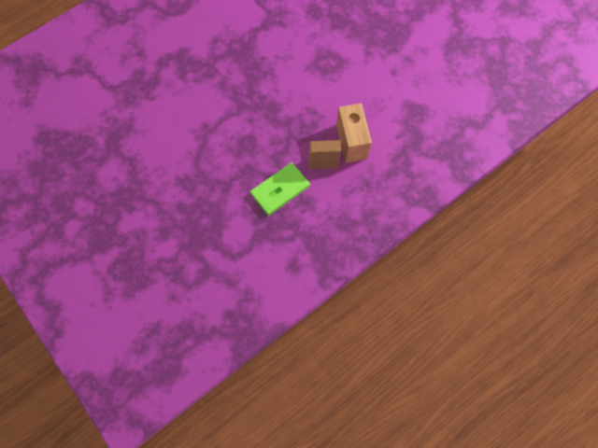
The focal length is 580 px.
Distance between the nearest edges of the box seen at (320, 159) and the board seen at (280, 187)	1.5 centimeters
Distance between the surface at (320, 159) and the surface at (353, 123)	6.5 centimeters
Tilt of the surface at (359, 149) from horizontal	89°
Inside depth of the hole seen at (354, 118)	0.7 centimeters
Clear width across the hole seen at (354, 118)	1.6 centimeters
